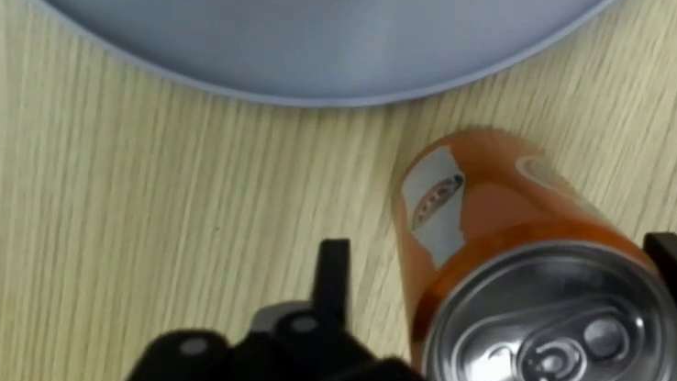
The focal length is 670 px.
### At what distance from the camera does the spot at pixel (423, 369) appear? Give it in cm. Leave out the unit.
13.9

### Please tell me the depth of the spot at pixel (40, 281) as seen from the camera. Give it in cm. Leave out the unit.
24.0

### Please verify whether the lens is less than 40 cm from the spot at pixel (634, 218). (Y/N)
Y

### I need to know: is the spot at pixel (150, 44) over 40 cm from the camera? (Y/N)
N

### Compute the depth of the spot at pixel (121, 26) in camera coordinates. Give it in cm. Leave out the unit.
21.3

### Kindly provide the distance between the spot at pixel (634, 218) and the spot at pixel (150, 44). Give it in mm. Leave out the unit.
169

